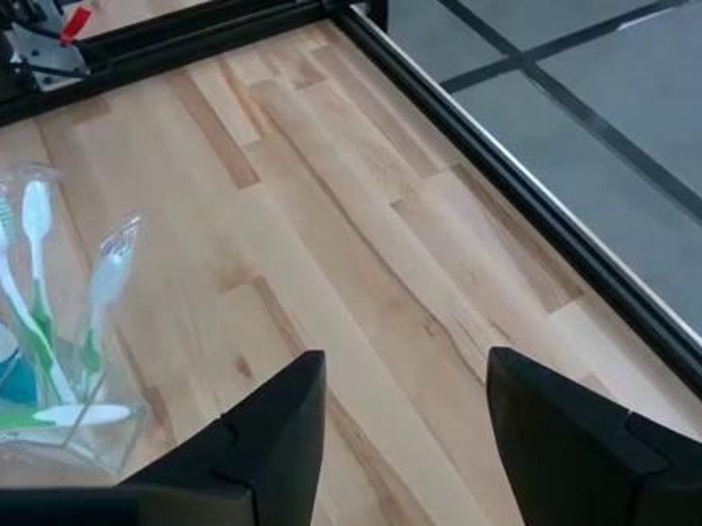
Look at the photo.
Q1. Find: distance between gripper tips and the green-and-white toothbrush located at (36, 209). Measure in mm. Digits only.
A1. 261

